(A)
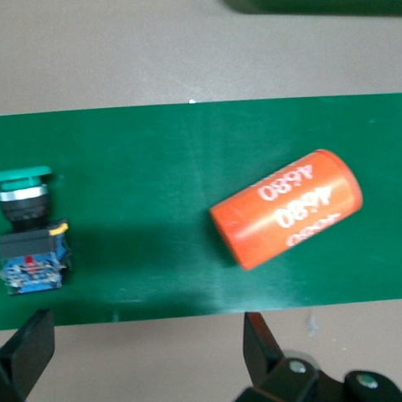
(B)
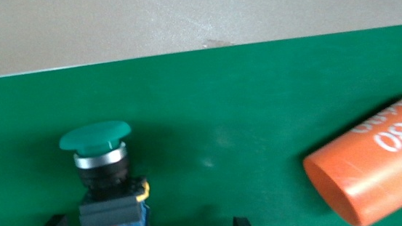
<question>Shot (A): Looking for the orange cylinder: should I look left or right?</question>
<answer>Right</answer>
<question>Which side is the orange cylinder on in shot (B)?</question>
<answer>Right</answer>
